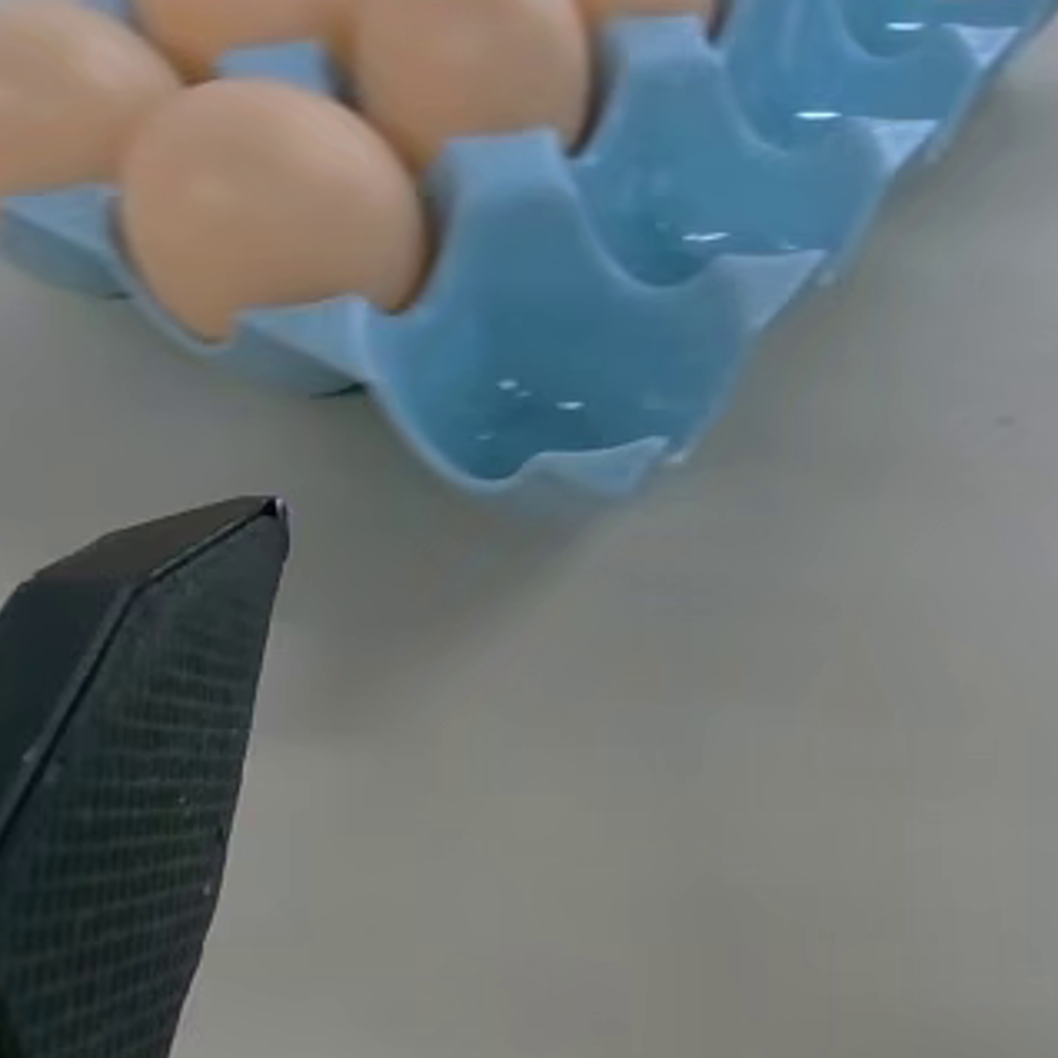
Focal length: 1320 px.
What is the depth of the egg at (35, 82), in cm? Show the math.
Physical span: about 2.9 cm
Opposite edges: (3, 5), (76, 180)
Span in the image = sqrt((76 - 3)^2 + (180 - 5)^2) = 190 px
Depth = focal length * physical span / span in the image = 1320 * 2.9 / 190 = 20.1 cm
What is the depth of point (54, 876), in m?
0.063
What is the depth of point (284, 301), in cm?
18.1
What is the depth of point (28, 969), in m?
0.061
